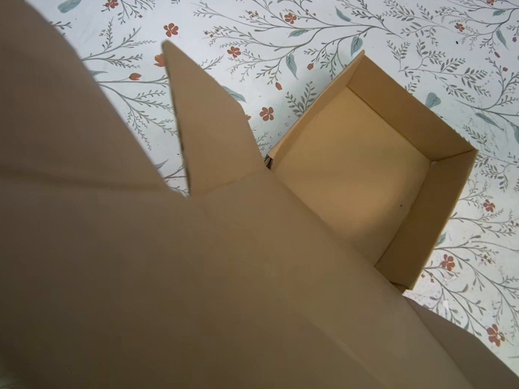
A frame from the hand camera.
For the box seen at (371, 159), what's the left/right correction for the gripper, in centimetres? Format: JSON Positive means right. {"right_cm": 12.0}
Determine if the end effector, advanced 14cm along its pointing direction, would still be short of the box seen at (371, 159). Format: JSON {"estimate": true}
